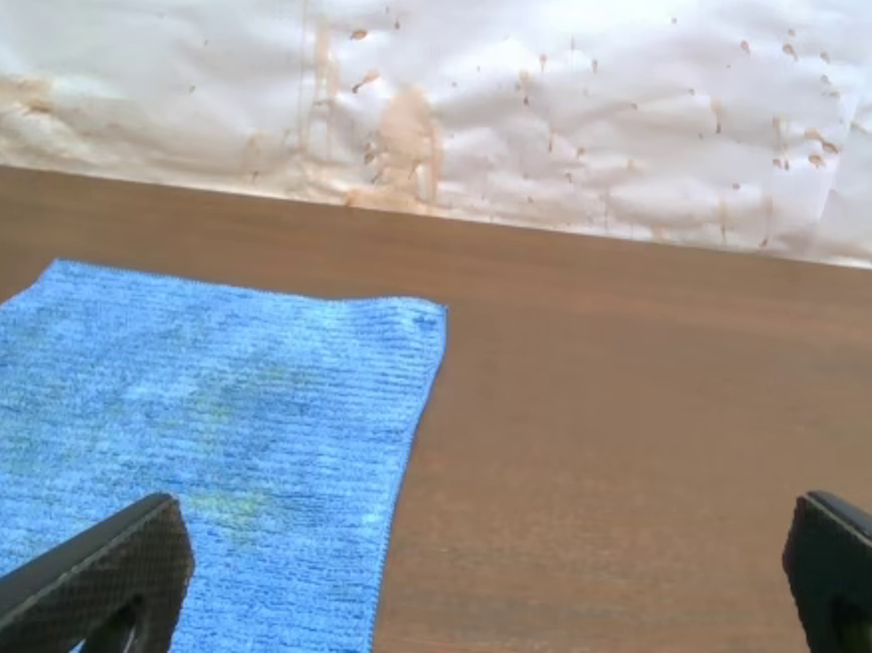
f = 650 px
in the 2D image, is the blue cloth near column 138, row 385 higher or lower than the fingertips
higher
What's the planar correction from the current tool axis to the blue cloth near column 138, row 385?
left: 20.9 cm / down: 13.9 cm
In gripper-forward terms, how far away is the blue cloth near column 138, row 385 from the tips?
22.7 cm
